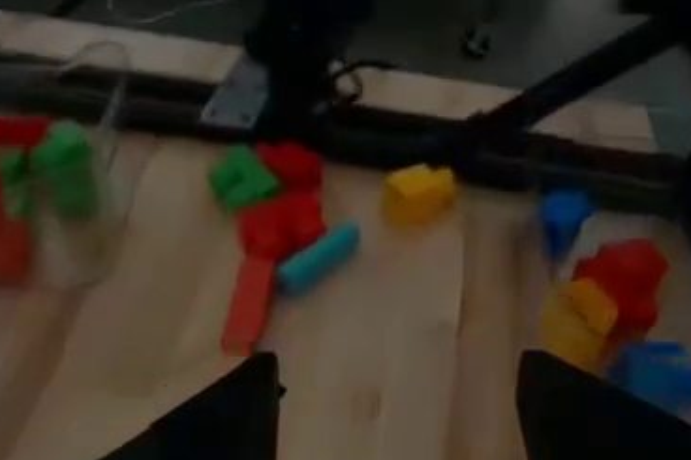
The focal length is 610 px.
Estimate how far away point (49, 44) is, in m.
0.662
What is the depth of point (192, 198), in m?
0.511
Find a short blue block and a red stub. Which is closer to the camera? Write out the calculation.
Short blue block: at (303, 271), depth ≈ 43.3 cm
Red stub: at (295, 164), depth ≈ 50.3 cm
Compare the depths: 43.3 < 50.3
Closer to the camera: short blue block
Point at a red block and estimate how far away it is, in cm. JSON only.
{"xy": [258, 271], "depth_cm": 43.8}
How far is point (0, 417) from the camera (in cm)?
35.8
